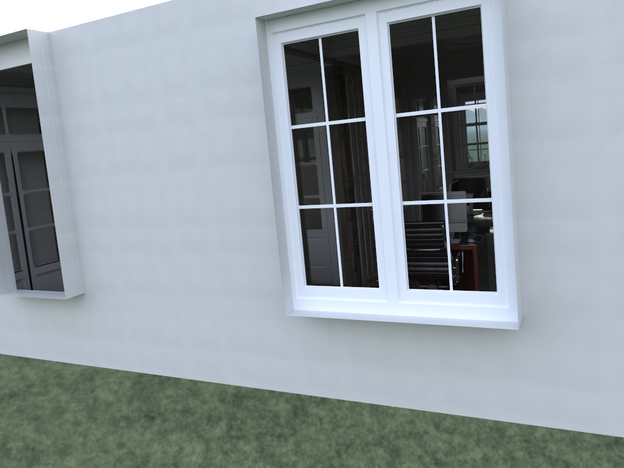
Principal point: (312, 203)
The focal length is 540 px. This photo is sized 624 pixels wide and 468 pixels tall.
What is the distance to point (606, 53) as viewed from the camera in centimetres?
289

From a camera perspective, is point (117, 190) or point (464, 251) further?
point (464, 251)

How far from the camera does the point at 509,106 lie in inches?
120

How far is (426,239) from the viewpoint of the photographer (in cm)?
510

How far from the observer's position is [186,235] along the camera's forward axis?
4304mm

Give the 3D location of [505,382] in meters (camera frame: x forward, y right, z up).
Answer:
(3.36, 1.20, -1.12)

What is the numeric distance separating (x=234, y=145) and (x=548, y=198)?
2.17 metres

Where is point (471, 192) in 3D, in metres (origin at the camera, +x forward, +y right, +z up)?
(7.07, 2.09, 0.15)

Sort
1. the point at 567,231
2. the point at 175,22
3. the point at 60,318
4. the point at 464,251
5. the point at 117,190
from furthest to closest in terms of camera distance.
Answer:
the point at 464,251 > the point at 60,318 > the point at 117,190 > the point at 175,22 > the point at 567,231

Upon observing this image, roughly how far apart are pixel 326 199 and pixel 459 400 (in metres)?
3.72

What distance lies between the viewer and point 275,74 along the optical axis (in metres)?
3.62

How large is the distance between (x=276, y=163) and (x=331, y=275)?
3604 mm

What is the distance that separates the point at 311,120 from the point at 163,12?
2.99 meters

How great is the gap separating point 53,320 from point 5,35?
261cm

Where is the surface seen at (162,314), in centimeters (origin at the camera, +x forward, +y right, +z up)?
(453, -126, -93)

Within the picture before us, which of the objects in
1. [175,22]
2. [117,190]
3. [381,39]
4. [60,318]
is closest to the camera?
[381,39]

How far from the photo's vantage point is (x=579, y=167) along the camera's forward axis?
9.91 feet

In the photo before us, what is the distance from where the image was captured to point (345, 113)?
646cm

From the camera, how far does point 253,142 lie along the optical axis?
12.9 ft

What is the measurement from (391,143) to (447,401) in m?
1.73

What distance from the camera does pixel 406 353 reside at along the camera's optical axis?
11.9 feet

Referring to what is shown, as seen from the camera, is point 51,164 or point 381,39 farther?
point 51,164

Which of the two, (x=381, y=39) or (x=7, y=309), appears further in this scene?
(x=7, y=309)
